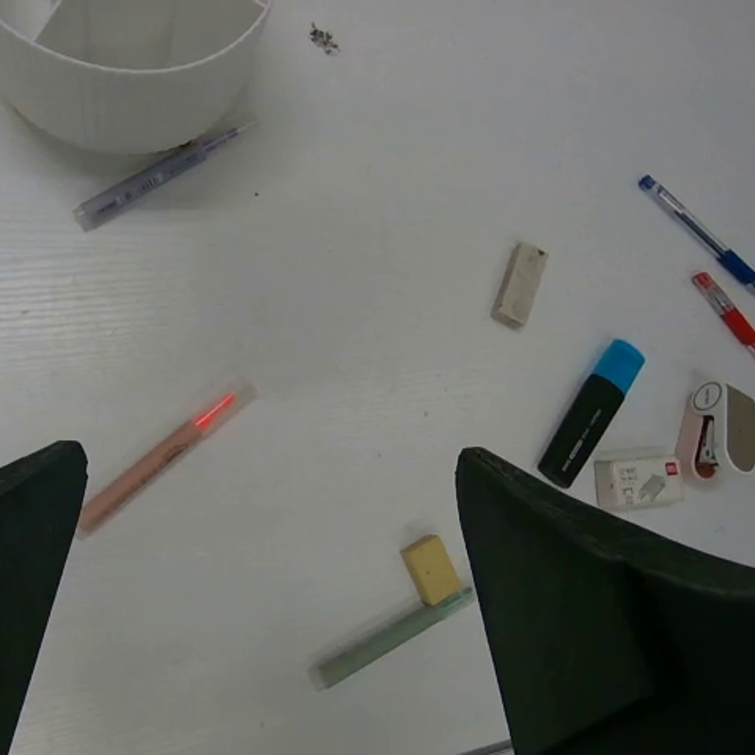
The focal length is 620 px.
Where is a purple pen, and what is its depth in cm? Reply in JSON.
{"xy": [162, 176], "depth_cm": 34.4}
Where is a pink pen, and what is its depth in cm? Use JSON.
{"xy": [162, 453], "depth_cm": 32.1}
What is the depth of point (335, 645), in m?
0.333
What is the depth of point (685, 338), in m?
0.429
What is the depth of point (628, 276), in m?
0.424
